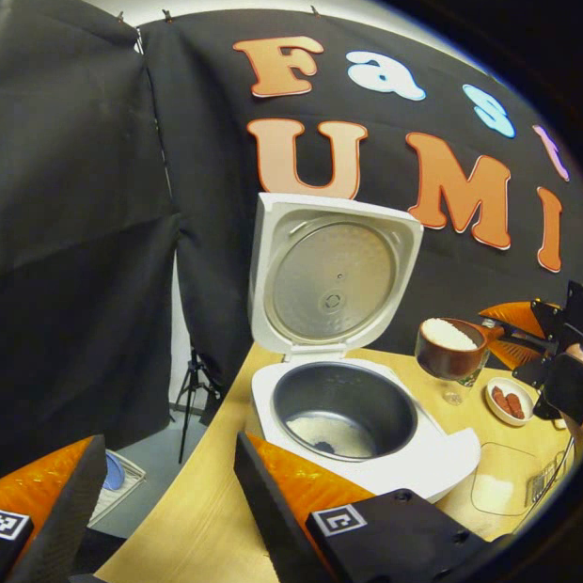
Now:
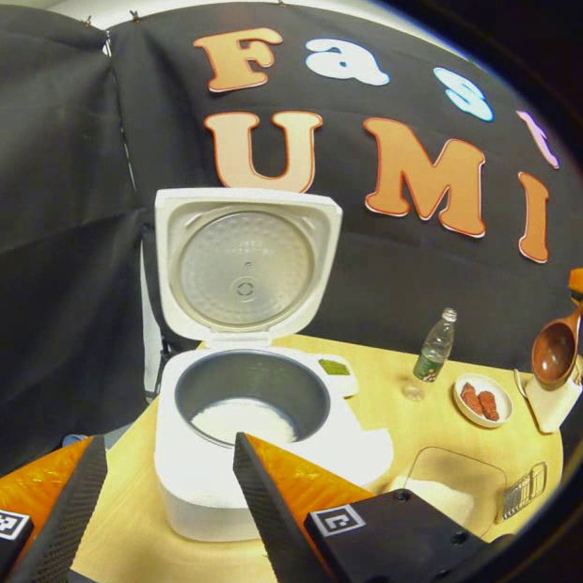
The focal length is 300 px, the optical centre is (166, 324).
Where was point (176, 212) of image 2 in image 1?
[283, 218]
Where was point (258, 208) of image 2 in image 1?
[355, 219]
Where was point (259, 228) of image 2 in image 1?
[354, 239]
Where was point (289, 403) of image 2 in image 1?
[365, 412]
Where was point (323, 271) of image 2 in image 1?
[402, 284]
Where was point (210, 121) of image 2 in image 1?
[253, 126]
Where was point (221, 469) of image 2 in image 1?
hidden
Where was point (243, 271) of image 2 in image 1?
[333, 283]
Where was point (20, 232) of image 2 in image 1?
[63, 233]
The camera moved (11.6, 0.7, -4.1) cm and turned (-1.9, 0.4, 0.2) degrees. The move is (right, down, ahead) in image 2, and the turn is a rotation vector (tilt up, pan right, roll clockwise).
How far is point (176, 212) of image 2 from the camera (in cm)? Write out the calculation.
Same point in image 1: (283, 218)
Lens distortion: too large to triangulate
Depth ≈ 33.9 cm
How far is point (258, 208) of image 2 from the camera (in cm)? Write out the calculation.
Same point in image 1: (355, 219)
Lens distortion: too large to triangulate
Depth ≈ 32.7 cm
